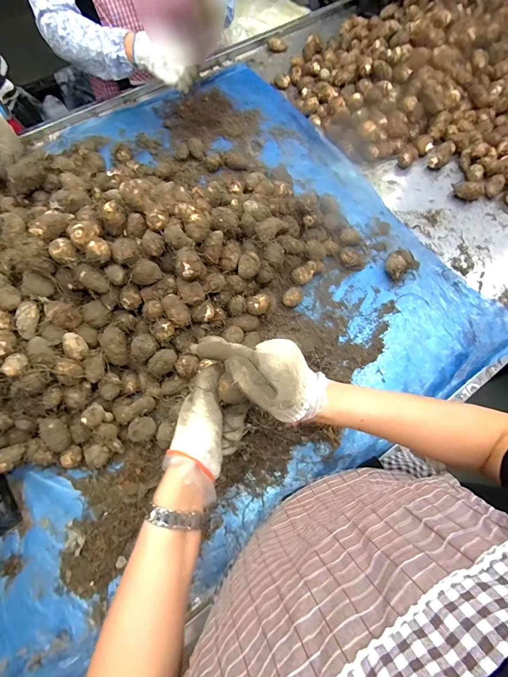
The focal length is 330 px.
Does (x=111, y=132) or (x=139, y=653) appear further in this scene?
(x=111, y=132)

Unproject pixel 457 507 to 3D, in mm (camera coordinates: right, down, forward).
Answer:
(156, 129, 250)

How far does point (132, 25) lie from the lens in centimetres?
73.6

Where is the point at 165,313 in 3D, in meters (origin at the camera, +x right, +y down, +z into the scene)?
(-0.146, -0.041, 0.538)

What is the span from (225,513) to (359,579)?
1.075 ft

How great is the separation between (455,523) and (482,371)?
426 mm

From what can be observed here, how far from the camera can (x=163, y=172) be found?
733 millimetres

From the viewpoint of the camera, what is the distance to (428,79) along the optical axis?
771mm

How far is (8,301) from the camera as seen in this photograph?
487 millimetres

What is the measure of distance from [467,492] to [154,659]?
0.952 ft

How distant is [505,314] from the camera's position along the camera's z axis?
627 mm

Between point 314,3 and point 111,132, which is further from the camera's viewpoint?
point 314,3

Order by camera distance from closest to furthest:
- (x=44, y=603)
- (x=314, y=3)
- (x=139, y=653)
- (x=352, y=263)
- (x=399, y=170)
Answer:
(x=139, y=653), (x=44, y=603), (x=352, y=263), (x=399, y=170), (x=314, y=3)

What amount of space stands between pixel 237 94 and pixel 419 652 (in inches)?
43.52

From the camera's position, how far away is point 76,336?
509 mm

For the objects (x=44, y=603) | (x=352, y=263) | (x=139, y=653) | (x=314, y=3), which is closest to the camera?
(x=139, y=653)

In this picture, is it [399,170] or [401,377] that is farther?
[399,170]

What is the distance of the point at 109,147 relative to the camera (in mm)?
795

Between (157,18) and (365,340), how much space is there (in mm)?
850

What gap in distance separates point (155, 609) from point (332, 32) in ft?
4.432

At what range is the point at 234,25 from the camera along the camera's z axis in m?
1.163

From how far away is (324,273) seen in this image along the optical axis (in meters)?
0.679

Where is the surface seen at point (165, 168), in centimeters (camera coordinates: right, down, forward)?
(-20.2, -38.9, 74.5)
